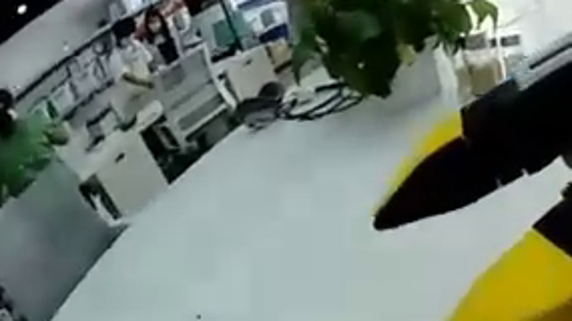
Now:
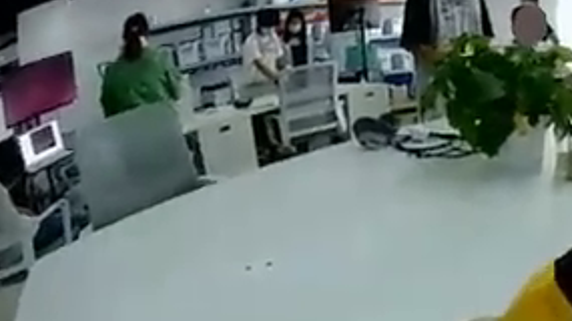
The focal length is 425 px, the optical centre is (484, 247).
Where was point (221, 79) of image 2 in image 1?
[102, 106]
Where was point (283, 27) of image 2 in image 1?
[144, 30]
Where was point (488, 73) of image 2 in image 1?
[357, 11]
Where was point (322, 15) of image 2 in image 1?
[178, 2]
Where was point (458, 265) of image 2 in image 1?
[388, 244]
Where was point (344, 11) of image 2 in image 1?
out of view
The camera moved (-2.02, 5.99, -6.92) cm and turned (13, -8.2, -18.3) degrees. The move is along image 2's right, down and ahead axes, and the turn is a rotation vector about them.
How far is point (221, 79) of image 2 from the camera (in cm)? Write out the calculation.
Same point in image 1: (102, 106)
Lens distortion: too large to triangulate
Depth by eye ≈ 411.9 cm
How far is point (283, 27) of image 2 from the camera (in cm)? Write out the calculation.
Same point in image 1: (144, 30)
Lens distortion: too large to triangulate
Depth by eye ≈ 389.6 cm
